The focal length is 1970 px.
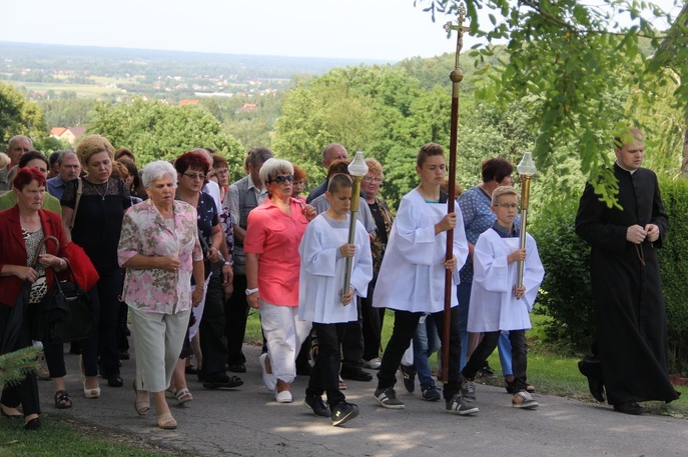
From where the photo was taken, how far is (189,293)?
14015 millimetres

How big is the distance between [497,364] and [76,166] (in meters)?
5.10

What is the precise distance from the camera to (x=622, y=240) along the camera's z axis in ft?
49.1

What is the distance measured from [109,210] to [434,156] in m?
2.90

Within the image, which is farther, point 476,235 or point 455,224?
point 476,235

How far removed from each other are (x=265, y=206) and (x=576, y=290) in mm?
6475

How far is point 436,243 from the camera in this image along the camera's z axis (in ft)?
48.2

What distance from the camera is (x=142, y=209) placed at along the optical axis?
13.8 metres

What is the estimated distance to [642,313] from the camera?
15159mm

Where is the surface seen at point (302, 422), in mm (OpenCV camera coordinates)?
(-290, 1371, 13893)

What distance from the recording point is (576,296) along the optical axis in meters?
21.0

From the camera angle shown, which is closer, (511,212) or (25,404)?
(25,404)

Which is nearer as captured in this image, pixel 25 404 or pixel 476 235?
pixel 25 404

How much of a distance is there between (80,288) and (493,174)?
4.46 metres

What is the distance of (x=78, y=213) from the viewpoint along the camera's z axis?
15800mm

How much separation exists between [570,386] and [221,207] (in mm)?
3536

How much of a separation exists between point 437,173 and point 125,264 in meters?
2.47

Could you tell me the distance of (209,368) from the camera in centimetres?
1587

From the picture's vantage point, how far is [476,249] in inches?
617

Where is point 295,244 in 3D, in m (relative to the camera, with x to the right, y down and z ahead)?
(-0.37, 0.12, 15.26)

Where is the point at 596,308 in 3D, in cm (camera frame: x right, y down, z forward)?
(198, 63, 1540)
